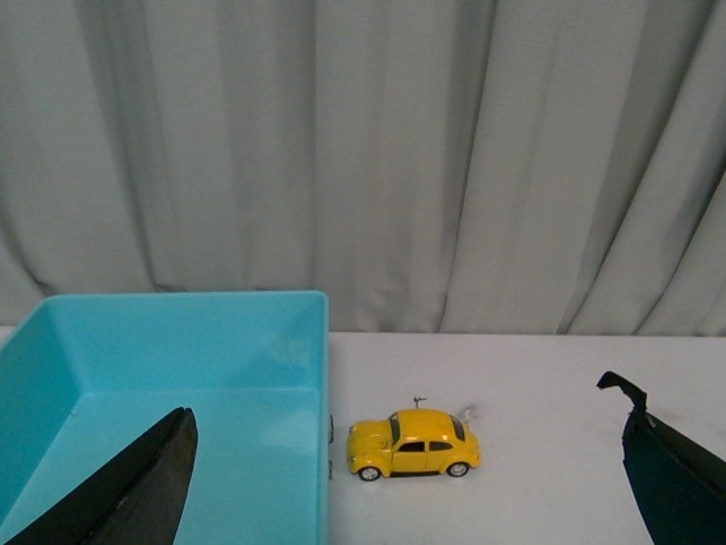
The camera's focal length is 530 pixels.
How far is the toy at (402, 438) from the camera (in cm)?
41.6
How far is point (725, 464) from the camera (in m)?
0.082
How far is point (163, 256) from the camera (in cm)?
52.2
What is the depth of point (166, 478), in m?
0.086
